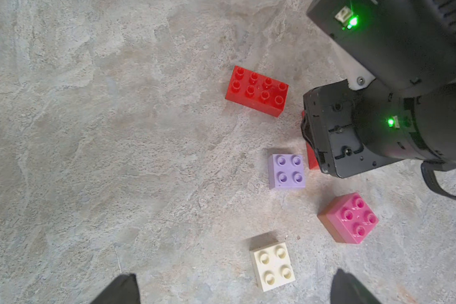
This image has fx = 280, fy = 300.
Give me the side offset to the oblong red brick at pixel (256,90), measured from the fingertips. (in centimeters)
It comes to 2.1 cm right.

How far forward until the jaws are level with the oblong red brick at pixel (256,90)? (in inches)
Something like 8.4 in.

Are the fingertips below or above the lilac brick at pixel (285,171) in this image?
The fingertips appear below the lilac brick at pixel (285,171) in the image.

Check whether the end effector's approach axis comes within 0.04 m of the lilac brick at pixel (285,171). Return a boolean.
False

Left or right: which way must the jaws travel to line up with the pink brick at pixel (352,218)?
Should be right.

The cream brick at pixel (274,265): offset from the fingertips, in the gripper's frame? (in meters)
Using the gripper's own axes, the move from the fingertips to the cream brick at pixel (274,265) is 0.034 m right, 0.127 m down and 0.105 m forward.

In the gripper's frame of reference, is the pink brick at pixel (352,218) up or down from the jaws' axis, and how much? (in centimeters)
The up/down offset of the pink brick at pixel (352,218) from the tool axis, in the tool frame, is 9.4 cm down.

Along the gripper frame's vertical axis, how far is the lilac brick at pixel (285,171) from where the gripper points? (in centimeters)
It's 7.3 cm down.

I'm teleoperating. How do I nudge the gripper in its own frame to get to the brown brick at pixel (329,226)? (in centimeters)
Shift 9.0 cm right, 11.7 cm down and 13.7 cm forward.

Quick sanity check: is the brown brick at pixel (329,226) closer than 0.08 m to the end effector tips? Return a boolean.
False

